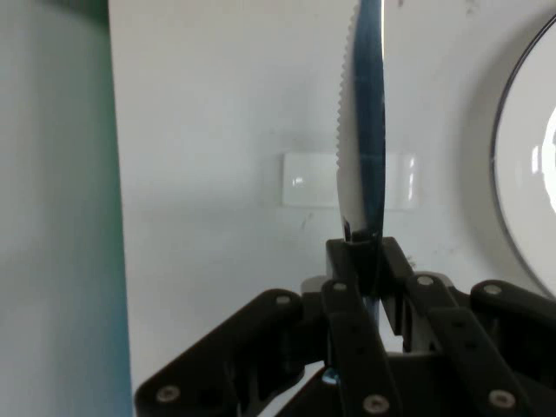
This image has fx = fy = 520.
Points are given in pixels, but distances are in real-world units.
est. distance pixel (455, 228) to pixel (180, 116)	18 centimetres
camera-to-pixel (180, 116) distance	33 centimetres
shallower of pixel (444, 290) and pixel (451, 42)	Pixel (444, 290)
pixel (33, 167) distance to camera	42 centimetres
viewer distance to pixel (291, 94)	31 centimetres
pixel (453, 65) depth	29 centimetres
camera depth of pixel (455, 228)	30 centimetres
